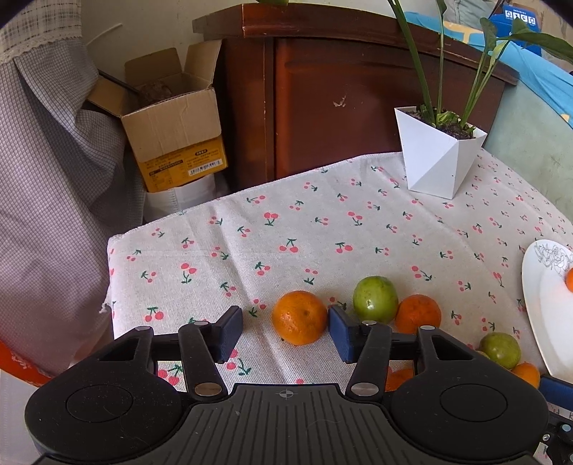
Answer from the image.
If the green fruit located at (375, 299) were picked up and set down at the open cardboard box located at (172, 118), it would have traveled across the image to the left.
the depth move for the dark wooden cabinet located at (340, 100) to reach the orange located at (299, 317), relative to the camera, is closer
Since the open cardboard box located at (172, 118) won't move, the dark wooden cabinet located at (340, 100) must go to the left in the image to meet it.
Carrying the orange located at (299, 317) to the open cardboard box located at (172, 118) means a horizontal move to the left in the frame.
In terms of distance from the viewer, the open cardboard box located at (172, 118) is, compared with the orange located at (299, 317), farther.
the depth move for the green fruit located at (375, 299) to reach the dark wooden cabinet located at (340, 100), relative to the camera, is farther
